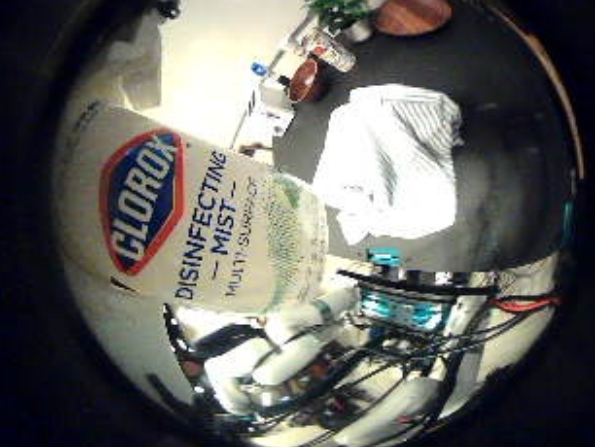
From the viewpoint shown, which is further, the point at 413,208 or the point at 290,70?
the point at 290,70

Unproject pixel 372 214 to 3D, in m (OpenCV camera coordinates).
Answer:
(0.168, -0.014, 0.306)

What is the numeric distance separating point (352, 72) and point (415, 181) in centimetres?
40.9

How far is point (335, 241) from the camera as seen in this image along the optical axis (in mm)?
472

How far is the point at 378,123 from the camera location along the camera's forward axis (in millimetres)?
237

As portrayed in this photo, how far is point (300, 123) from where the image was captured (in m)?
0.55

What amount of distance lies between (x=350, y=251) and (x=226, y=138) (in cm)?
152.8

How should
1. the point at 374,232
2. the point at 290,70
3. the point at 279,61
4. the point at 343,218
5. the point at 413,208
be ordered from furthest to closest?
the point at 290,70 > the point at 279,61 > the point at 343,218 > the point at 374,232 > the point at 413,208

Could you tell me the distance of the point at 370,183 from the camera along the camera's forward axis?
327 millimetres

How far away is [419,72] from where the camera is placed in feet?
0.45

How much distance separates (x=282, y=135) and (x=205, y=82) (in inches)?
24.57

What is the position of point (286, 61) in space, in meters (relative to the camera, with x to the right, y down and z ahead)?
(-0.090, -0.805, 0.449)

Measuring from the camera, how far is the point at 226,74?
19.75 inches

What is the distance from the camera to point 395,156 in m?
0.24

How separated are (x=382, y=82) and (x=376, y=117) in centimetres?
14.4

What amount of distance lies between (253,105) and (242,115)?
0.54 meters

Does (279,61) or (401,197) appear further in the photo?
(279,61)

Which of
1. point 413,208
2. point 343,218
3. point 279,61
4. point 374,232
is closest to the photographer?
point 413,208

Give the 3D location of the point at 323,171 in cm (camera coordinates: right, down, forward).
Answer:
(8.7, -17.2, 46.6)

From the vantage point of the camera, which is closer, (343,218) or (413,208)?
(413,208)

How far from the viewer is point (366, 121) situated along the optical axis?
0.26 meters

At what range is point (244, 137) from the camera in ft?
4.15

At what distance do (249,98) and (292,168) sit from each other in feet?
2.22
